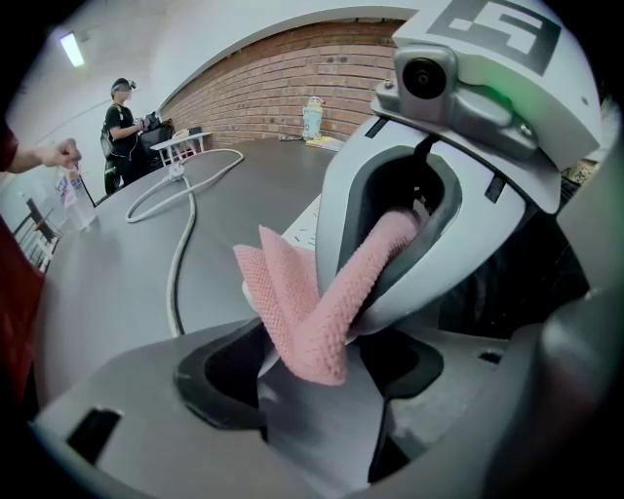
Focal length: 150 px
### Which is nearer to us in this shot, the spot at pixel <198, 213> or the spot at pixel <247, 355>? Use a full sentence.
The nearer to the camera, of the spot at pixel <198, 213> and the spot at pixel <247, 355>, is the spot at pixel <247, 355>.

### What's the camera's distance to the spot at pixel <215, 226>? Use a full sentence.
From where the picture was taken, the spot at pixel <215, 226> is about 6.8 in away.

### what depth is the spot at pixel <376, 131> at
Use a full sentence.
The camera depth at the spot at pixel <376, 131> is 3.1 in.

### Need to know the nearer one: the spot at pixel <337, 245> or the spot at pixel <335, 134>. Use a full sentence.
Comparing the spot at pixel <337, 245> with the spot at pixel <335, 134>, the nearer to the camera is the spot at pixel <337, 245>.

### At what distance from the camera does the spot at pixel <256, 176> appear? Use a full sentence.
Relative to the camera, the spot at pixel <256, 176> sits at a depth of 11.3 in.

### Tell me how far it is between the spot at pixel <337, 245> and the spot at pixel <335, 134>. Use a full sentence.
The estimated distance from the spot at pixel <335, 134> to the spot at pixel <337, 245> is 33.6 in.

